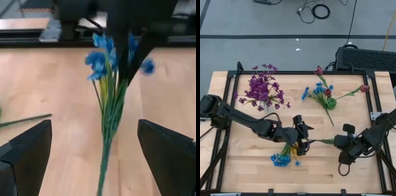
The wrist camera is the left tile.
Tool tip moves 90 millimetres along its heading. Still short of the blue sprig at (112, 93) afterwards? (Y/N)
Y
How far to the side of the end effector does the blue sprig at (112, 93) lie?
My estimate is 35 millimetres to the right.
